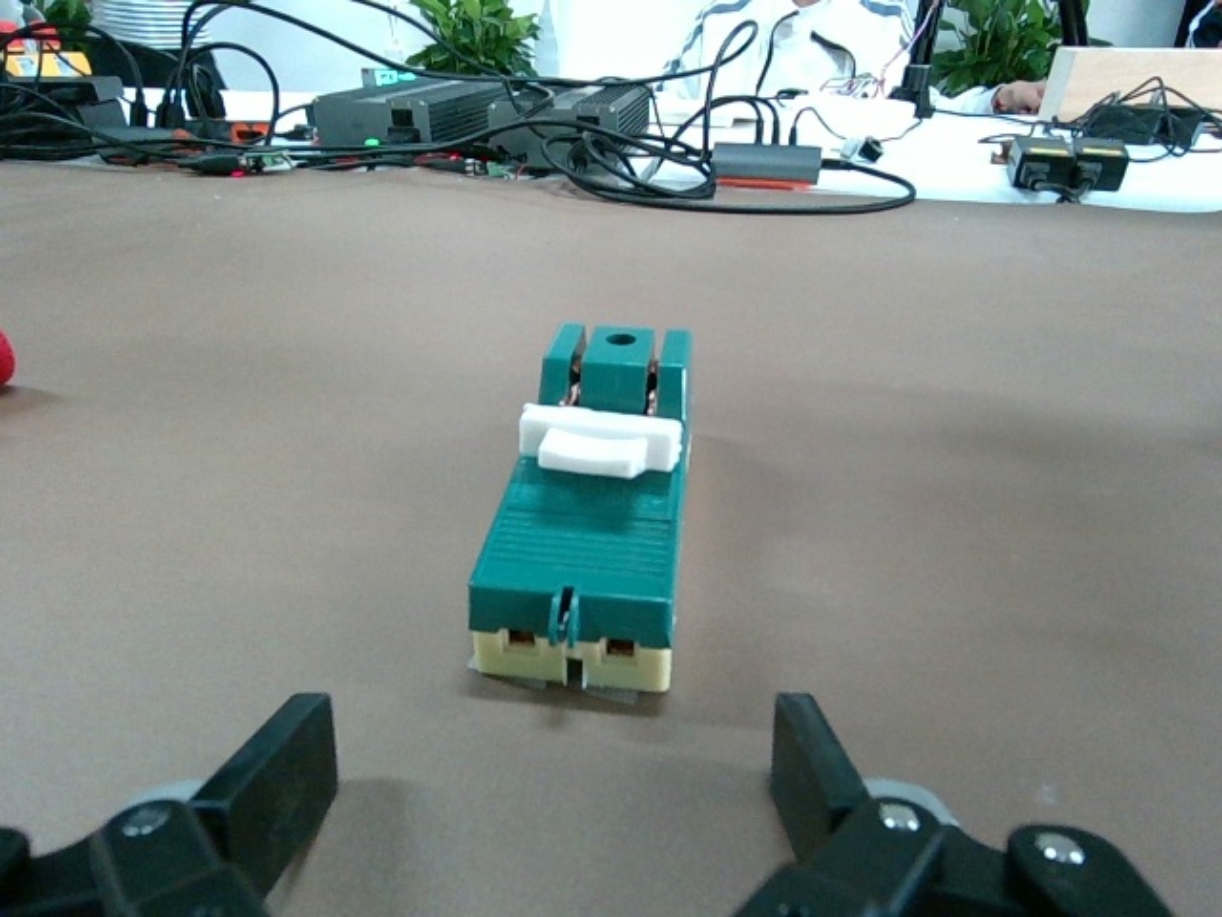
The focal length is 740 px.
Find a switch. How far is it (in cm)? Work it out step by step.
Location: (583, 520)
Edge pixels: (502, 498), (683, 513)
Apparent size = √((683 - 502)² + (513 - 498)²) = 182 px
Physical size ≈ 4.4 cm
Distance = focal length × physical size / apparent size = 740 × 4.4 / 182 = 17.9 cm
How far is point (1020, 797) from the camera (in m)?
0.144
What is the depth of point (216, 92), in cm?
76.9
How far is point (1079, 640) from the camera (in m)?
0.180
